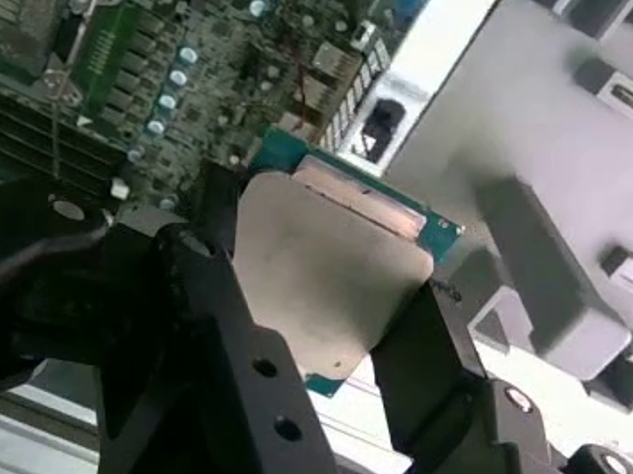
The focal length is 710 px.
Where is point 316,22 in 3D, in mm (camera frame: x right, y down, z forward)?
(-1, -103, 350)

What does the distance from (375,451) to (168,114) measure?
285 millimetres

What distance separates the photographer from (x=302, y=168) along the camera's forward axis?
138mm

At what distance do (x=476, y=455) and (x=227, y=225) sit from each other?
0.187ft

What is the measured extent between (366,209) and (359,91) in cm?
17.5

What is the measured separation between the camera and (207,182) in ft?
0.452

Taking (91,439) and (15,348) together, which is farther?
(91,439)

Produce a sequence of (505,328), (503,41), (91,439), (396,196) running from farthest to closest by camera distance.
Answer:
(91,439) > (505,328) > (503,41) > (396,196)

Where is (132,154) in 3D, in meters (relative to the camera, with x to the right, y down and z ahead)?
(-0.097, -0.044, 0.371)

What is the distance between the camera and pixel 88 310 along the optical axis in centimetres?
10.2

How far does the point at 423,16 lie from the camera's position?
0.203m

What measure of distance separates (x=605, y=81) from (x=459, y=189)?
92 millimetres

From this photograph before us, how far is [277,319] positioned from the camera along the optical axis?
0.151 metres

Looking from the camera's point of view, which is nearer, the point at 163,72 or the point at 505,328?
the point at 163,72

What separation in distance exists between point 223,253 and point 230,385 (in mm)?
36

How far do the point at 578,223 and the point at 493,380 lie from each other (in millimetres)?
318

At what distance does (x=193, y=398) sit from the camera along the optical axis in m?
0.086

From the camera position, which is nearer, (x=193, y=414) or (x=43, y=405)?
(x=193, y=414)

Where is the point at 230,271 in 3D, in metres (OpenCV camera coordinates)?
(-0.013, 0.005, 0.108)

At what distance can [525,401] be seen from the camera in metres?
0.122

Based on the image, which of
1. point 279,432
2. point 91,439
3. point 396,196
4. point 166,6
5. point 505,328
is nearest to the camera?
point 279,432

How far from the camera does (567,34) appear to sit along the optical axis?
369 mm

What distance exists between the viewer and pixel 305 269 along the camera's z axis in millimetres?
146
